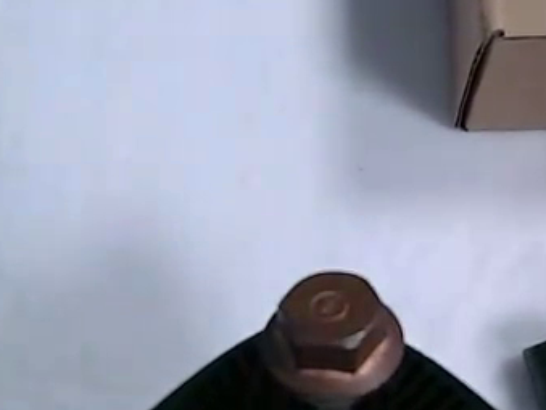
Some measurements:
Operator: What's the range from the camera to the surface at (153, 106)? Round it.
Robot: About 9 inches.
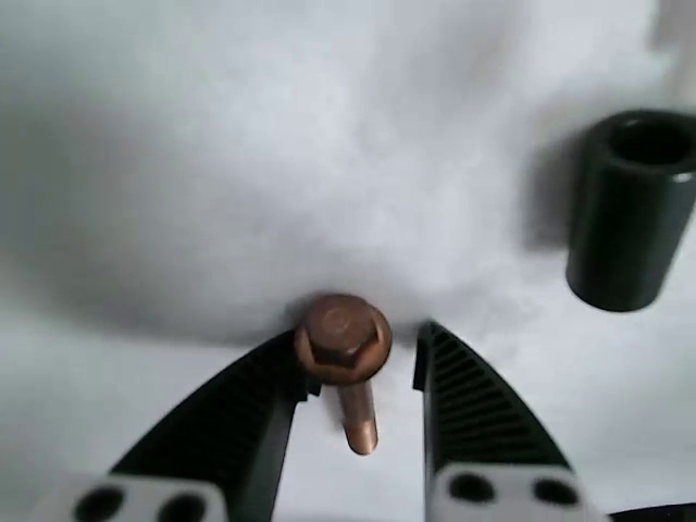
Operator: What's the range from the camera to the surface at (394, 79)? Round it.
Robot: About 3 inches.
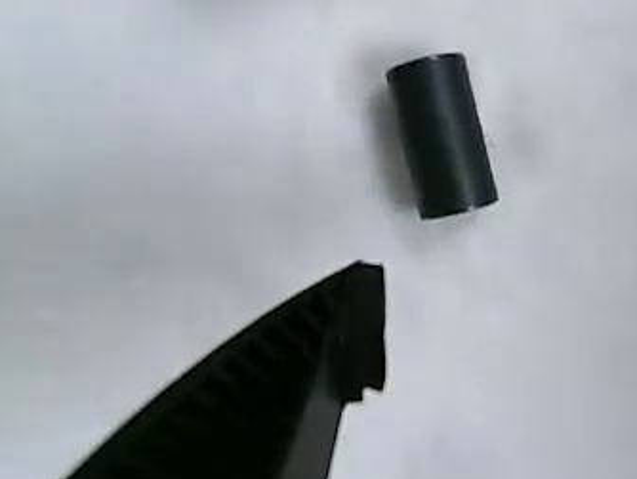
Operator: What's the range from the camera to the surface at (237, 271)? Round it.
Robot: About 8 inches.
